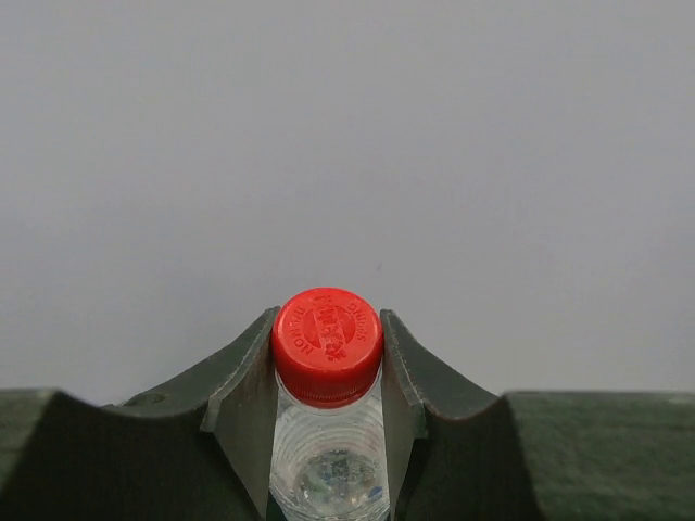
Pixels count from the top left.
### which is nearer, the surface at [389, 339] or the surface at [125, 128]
surface at [389, 339]

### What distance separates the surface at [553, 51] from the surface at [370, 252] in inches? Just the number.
11.0

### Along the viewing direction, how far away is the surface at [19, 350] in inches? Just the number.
18.4

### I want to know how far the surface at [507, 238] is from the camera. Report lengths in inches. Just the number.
19.1

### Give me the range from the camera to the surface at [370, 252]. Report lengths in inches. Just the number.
18.8

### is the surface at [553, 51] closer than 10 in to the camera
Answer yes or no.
no

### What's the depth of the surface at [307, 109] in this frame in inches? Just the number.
17.0

